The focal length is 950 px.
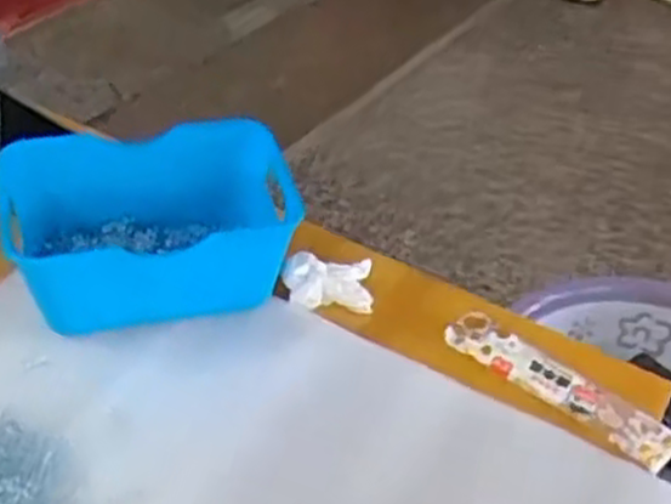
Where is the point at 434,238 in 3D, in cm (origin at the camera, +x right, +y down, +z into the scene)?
(14.0, -1.9, 133.4)

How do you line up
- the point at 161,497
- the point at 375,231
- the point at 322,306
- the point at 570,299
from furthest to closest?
the point at 375,231 > the point at 570,299 > the point at 322,306 > the point at 161,497

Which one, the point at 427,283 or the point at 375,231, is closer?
the point at 427,283

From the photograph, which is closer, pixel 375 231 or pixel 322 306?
pixel 322 306

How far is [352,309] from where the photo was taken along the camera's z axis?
0.55 metres

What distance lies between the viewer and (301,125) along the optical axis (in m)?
1.43

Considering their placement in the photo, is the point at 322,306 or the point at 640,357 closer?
the point at 322,306

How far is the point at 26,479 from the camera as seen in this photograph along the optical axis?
1.400ft

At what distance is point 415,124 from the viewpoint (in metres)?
1.41

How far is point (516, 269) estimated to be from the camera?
132.1 centimetres

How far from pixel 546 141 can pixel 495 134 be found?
0.12 meters

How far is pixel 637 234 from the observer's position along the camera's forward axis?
4.738 ft

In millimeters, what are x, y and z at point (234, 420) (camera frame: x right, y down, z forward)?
(-50, 83, 470)

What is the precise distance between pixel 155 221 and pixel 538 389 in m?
0.24

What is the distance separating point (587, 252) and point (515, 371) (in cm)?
89.3

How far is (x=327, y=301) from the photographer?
0.56 metres

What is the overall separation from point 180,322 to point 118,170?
102mm

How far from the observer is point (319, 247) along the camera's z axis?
1.968ft

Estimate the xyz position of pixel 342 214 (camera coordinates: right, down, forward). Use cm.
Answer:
(1.0, -5.1, 130.2)

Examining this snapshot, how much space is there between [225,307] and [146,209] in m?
0.09

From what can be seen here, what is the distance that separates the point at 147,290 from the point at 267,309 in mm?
74

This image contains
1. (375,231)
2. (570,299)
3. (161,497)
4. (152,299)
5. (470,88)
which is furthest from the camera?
(470,88)

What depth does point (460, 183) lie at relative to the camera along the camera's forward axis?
139.5 centimetres
